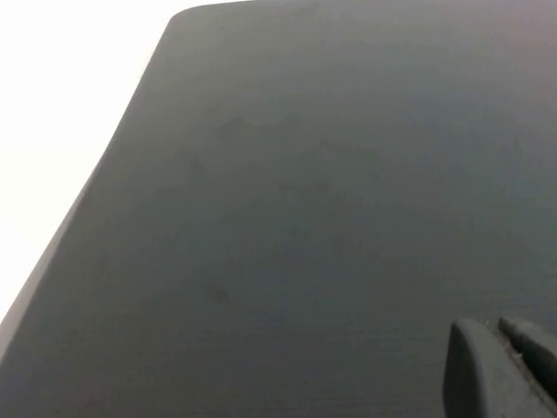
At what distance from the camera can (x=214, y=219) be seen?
294mm

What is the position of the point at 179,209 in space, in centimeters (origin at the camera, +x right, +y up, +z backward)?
(-5.4, 0.0, -30.4)

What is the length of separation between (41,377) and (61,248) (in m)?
0.08

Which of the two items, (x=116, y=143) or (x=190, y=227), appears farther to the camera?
(x=116, y=143)

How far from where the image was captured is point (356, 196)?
0.30 meters

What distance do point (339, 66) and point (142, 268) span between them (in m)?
0.24

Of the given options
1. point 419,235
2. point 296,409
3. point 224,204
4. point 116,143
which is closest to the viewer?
point 296,409

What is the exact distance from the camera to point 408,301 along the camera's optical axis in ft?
0.78

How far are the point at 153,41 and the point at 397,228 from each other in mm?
338

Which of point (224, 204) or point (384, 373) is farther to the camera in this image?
point (224, 204)

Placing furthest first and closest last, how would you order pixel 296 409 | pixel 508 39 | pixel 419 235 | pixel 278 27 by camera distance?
pixel 278 27 → pixel 508 39 → pixel 419 235 → pixel 296 409

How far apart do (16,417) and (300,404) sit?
0.11m

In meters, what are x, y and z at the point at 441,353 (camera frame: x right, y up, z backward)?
(0.062, -0.055, -0.216)

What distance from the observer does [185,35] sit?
509 millimetres

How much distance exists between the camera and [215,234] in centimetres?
28.5

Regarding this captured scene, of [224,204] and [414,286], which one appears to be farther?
[224,204]

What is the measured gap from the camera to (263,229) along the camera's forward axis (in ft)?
0.93

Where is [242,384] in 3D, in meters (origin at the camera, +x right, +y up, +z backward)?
(-0.014, -0.067, -0.214)

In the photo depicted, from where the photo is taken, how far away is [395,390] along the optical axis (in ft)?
0.67

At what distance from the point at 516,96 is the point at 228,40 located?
0.805ft

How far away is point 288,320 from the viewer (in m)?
0.23

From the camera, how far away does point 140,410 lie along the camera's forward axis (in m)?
0.21
